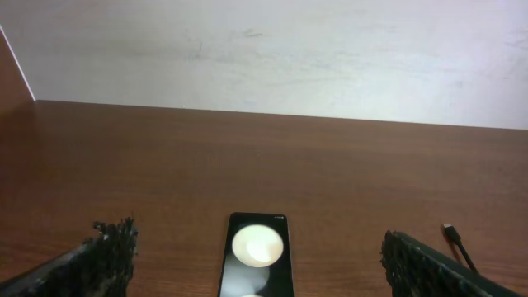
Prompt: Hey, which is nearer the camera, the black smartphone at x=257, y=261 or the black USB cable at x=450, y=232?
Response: black smartphone

